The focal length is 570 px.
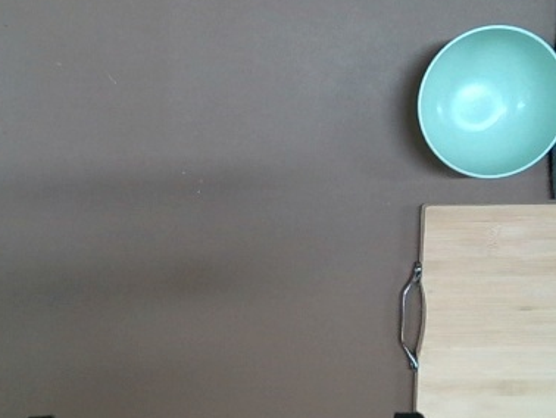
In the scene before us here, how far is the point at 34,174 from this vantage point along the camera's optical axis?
57.6 centimetres

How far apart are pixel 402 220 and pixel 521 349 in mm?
184

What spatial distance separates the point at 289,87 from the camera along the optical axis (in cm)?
55.8

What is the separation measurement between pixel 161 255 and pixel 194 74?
0.613 ft

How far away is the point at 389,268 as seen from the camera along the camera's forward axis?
0.59 meters

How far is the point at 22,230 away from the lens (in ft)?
1.92

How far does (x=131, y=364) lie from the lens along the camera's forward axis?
609mm

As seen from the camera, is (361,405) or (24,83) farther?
(361,405)

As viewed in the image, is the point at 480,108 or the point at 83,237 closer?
the point at 480,108

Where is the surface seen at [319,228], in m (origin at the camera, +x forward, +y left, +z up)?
(0.580, -0.042, -0.020)

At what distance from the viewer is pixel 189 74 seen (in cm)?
55.7

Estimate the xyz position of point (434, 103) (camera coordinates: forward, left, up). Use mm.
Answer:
(540, -147, 99)

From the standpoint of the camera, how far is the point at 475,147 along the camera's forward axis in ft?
1.79

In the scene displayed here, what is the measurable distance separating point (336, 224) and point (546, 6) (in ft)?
0.94

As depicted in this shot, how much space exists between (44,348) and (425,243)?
0.42 m

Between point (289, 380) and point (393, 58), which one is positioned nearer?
point (393, 58)

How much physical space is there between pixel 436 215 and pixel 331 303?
139mm

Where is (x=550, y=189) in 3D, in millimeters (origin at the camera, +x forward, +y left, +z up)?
(570, -271, 20)

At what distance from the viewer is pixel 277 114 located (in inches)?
22.13

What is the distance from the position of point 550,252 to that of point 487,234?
66mm

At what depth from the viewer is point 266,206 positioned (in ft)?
1.90
